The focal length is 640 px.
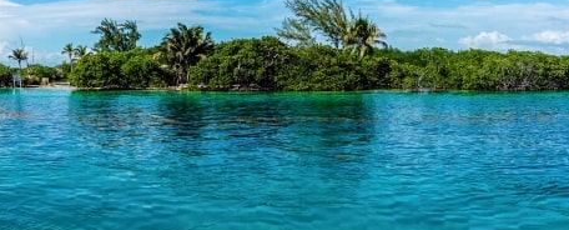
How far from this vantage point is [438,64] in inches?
2918

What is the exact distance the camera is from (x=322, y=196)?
1462cm

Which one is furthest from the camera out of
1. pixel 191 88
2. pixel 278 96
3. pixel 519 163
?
pixel 191 88

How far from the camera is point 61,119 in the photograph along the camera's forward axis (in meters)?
35.8

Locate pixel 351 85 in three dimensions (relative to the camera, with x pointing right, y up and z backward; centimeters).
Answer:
(741, 326, -7015)

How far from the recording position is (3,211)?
43.9 ft

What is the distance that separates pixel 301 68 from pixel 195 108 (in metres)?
27.0

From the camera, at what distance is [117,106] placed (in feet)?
151

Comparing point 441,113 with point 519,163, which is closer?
point 519,163

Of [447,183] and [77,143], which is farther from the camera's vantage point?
[77,143]

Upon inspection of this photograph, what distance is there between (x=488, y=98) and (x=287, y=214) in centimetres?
4638

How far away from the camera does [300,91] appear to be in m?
68.2

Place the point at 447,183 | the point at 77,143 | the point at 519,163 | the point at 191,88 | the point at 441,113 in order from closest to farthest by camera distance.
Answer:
the point at 447,183 < the point at 519,163 < the point at 77,143 < the point at 441,113 < the point at 191,88

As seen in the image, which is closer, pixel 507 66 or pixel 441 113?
pixel 441 113

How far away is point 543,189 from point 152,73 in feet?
205

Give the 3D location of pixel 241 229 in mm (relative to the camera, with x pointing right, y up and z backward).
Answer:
(-769, -2064, -11751)

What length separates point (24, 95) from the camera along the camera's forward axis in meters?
64.8

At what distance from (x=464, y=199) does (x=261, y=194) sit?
15.0 ft

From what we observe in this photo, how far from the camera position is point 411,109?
42378mm

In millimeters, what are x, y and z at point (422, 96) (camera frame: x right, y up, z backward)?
(12771, 1698, -58744)

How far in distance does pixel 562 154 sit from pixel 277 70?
49856 mm

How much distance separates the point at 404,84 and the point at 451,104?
23.9 m

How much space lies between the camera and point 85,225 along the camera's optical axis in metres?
12.2
